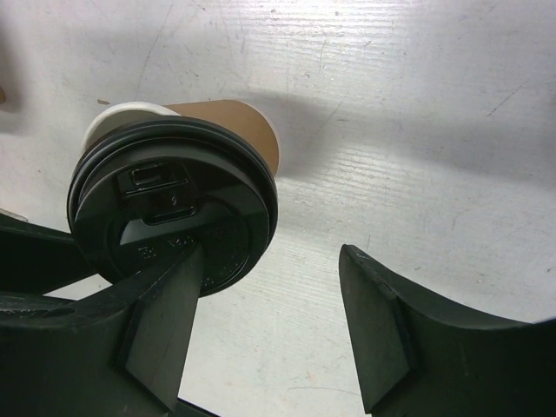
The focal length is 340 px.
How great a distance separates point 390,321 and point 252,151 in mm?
81

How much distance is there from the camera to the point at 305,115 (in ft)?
0.689

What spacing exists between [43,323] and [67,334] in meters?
0.012

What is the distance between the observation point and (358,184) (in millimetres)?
216

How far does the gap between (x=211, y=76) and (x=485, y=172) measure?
0.569 ft

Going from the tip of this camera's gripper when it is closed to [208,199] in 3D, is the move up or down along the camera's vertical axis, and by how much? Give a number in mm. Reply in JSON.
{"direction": "up", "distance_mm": 22}

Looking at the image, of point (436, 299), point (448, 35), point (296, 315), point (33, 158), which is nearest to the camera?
point (436, 299)

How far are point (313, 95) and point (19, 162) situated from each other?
11.98 inches

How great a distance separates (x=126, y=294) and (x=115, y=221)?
5.5cm

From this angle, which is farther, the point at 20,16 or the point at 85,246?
the point at 20,16

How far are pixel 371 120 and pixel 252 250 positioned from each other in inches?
4.19

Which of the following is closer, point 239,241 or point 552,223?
point 239,241

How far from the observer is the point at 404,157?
19.8 cm

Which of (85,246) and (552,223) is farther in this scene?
(552,223)

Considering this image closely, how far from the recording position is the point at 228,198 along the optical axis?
0.133m

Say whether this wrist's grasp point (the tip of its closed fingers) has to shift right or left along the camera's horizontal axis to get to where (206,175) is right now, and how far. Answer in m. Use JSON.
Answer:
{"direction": "left", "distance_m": 0.023}

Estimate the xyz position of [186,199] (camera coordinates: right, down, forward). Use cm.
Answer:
(-3.5, -0.3, 13.2)

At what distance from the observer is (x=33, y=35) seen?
260 millimetres

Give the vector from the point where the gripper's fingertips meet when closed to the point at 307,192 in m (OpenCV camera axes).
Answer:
(0.024, -0.029, 0.082)

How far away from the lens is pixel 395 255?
22.7 centimetres

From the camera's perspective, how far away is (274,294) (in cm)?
28.2

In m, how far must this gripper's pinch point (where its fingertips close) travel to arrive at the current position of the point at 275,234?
0.107

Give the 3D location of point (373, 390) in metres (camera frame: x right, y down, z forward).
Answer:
(0.029, 0.054, 0.100)

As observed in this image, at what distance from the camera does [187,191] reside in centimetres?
13.0

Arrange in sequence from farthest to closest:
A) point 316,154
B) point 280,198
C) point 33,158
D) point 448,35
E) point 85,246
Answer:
point 33,158 > point 280,198 > point 316,154 > point 448,35 > point 85,246

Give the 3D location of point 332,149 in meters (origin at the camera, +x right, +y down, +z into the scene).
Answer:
(0.035, -0.036, 0.213)

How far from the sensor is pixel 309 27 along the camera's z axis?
18.8 cm
